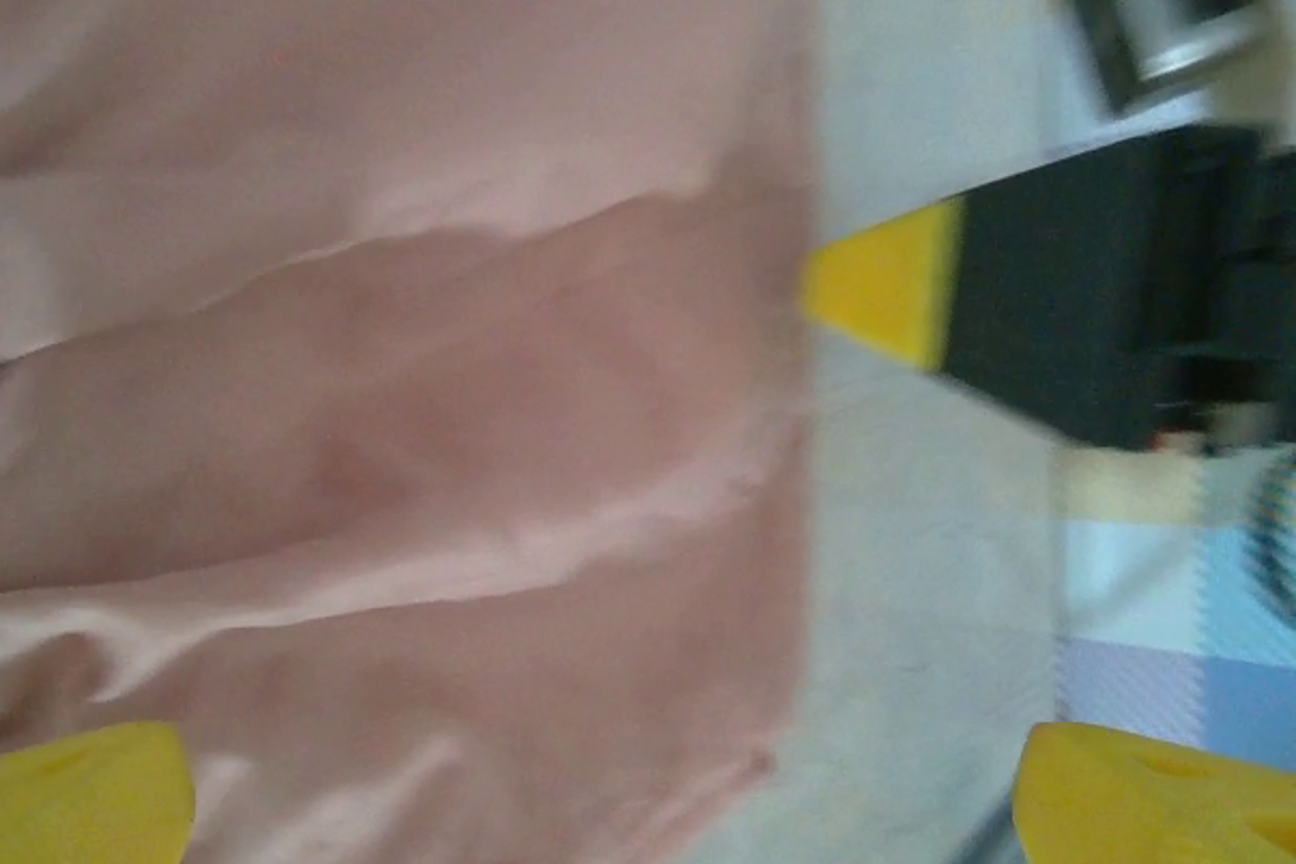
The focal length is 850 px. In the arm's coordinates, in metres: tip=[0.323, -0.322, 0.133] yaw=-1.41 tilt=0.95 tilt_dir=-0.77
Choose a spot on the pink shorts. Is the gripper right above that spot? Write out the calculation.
Pink shorts: pixel (396, 424)
Going straight down, the gripper lands at: (211, 657)
Gap right in the picture ≈ 0.039 m
Gap up in the picture ≈ 0.046 m
Picture right, in the arm's axes = (cos(yaw), sin(yaw)) = (cos(-1.41), sin(-1.41)) = (0.160, -0.987)
Picture up, in the arm's axes = (-sin(yaw), cos(yaw)) = (0.987, 0.160)
Move = gap right × picture right + gap up × picture up = 0.039 × (0.160, -0.987) + 0.046 × (0.987, 0.160) = (0.052, -0.031) m
New position = tip + move = (0.323, -0.322) + (0.052, -0.031) = (0.375, -0.353) m
Distance to move = √(0.052² + (-0.031)²) = 0.061 m
Lined up (within 0.02 m)? 0.061 ≥ 0.02, so no
